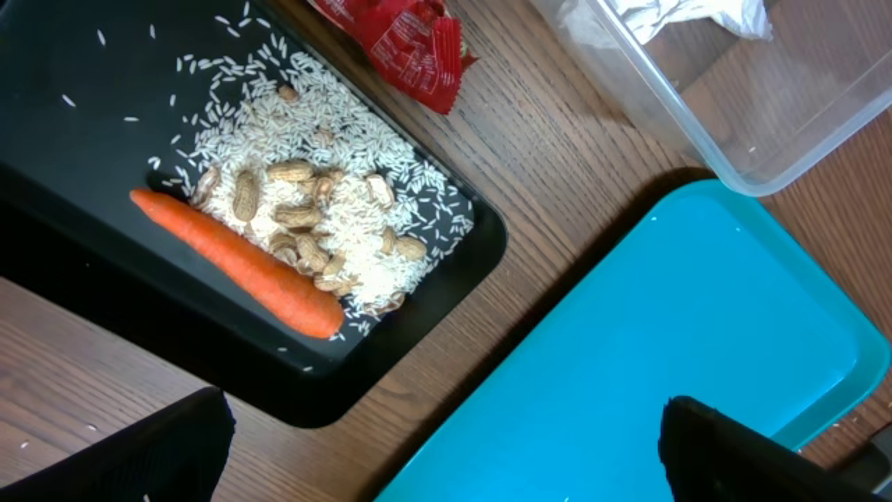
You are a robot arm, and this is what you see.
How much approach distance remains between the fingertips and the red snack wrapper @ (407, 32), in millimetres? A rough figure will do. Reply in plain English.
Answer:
The red snack wrapper @ (407, 32) lies ahead of the gripper tips, along the gripper axis, by 163 mm.
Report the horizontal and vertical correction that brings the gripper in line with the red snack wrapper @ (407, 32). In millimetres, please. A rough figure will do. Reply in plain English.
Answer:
Before approaching the red snack wrapper @ (407, 32), the arm must first move 18 mm left and 71 mm up.
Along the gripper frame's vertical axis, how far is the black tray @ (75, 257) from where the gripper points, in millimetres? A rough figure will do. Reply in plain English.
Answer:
The up/down offset of the black tray @ (75, 257) from the tool axis, in the end effector's frame, is 42 mm down.
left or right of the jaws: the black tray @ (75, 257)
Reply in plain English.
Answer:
With the gripper as reference, the black tray @ (75, 257) sits to the left.
